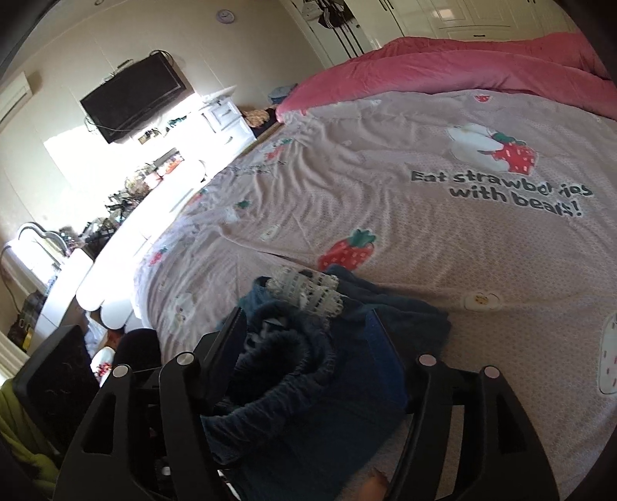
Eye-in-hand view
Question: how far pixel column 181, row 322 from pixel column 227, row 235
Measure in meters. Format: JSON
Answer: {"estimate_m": 0.182}

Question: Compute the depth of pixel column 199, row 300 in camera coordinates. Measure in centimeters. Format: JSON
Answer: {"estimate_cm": 33.2}

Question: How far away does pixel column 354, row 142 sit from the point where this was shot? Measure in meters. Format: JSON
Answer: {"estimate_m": 0.429}

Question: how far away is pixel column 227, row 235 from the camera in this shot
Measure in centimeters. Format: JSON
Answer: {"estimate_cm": 42.5}

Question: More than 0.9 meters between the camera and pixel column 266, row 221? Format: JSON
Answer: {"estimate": false}

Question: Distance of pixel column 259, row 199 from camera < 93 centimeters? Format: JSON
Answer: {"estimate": true}

